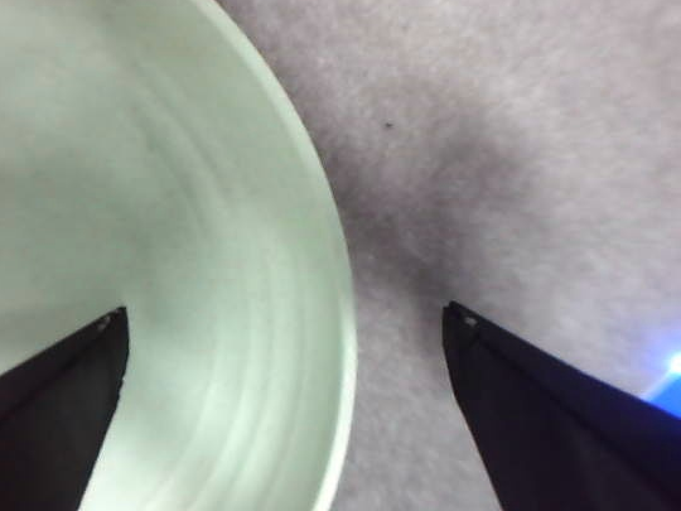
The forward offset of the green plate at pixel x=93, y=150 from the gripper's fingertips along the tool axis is 18 mm.
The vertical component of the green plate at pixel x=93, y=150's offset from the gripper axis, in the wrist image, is 37 mm up.
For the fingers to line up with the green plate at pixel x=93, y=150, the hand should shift 46 mm to the left.
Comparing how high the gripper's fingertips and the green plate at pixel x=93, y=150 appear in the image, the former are lower.
